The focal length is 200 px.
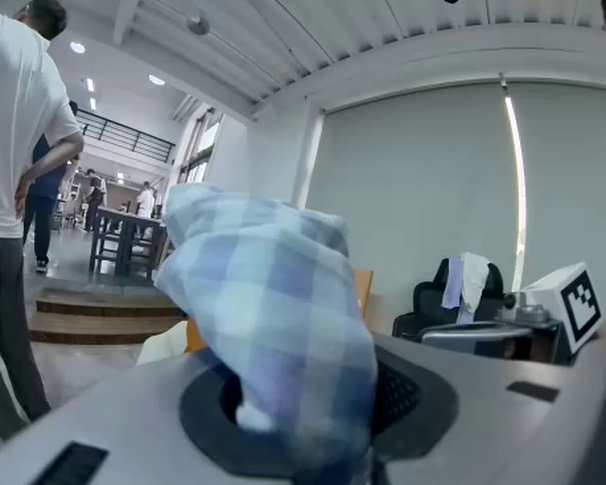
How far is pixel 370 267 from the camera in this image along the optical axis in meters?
1.403

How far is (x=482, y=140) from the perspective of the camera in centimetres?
98.5

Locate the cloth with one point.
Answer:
[271, 300]

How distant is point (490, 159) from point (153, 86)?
23.764 ft

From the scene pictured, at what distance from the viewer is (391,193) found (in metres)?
1.374

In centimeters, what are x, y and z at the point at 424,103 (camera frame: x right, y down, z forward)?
(98.0, -113.0, 125.7)

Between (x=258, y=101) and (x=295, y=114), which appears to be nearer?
(x=295, y=114)

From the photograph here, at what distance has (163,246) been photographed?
2181mm

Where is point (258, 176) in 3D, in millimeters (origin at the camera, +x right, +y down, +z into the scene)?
(-499, -725, 2116)

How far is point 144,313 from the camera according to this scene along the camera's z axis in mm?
1592

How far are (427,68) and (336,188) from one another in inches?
50.45

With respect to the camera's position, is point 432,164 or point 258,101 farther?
point 258,101

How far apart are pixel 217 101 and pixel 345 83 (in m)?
1.480

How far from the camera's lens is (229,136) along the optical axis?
9.134ft

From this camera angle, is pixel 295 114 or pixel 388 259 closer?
pixel 388 259

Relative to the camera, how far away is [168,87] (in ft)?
13.708

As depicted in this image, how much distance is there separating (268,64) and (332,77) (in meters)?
0.694

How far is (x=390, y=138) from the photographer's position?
4.656 ft
